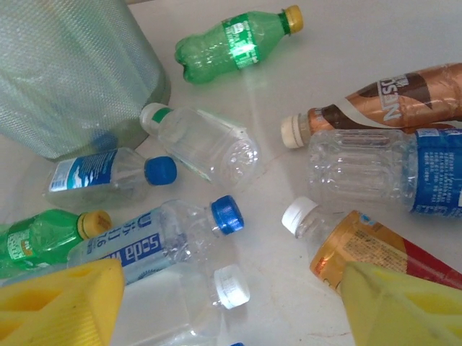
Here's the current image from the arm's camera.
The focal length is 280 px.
Input: Need to know how long the green bottle at pixel [242, 40] is before moving on. A rough figure will do.
Output: approx. 6 inches
Input: The yellow cap at pixel [94, 223] is how far from the green bottle at pixel [242, 40]? A rough figure will do.
Output: approx. 10 inches
Input: Where along the depth axis is the brown-labelled bottle at pixel [421, 99], counting from the camera? A rough figure will do.
Output: approx. 8 inches
Input: Can you tell how far the green bottle at pixel [242, 40] is from the camera? A rough figure will do.
Output: approx. 13 inches
